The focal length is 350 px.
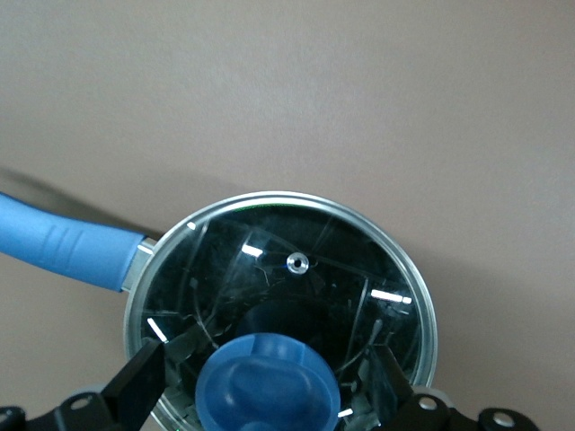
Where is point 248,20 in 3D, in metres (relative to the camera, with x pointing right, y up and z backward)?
(-0.031, 0.145, -0.252)

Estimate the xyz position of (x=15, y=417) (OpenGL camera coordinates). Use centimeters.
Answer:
(-7.6, -5.5, -9.6)

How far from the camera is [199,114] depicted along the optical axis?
0.264 metres

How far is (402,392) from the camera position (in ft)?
0.372

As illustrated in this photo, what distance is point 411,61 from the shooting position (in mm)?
250

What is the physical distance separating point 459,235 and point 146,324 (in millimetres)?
227

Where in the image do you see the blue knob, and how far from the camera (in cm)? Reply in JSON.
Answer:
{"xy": [267, 382], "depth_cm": 13.8}

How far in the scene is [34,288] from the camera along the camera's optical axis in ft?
0.958

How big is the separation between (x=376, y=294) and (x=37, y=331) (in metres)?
0.293

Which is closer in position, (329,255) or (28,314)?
(329,255)

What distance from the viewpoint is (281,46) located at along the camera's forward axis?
0.833 ft

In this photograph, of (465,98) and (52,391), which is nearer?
(465,98)

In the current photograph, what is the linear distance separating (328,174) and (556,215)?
174 mm

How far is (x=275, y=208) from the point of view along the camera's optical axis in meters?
0.185

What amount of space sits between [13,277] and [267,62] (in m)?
0.275

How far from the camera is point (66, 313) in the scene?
0.294 metres

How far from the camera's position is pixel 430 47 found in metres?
0.247

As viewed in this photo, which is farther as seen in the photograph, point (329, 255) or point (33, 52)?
point (33, 52)
